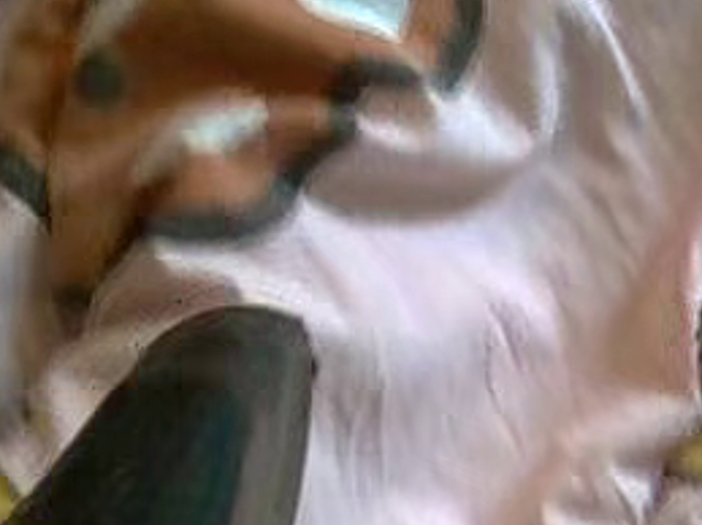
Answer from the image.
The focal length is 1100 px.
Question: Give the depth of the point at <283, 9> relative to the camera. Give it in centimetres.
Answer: 29.4

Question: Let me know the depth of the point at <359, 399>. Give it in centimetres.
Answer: 27.1

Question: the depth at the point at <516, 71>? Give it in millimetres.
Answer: 329

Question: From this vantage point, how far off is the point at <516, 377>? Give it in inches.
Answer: 12.0

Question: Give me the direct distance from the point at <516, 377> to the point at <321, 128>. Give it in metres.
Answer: 0.089

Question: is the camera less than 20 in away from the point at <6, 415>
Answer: yes

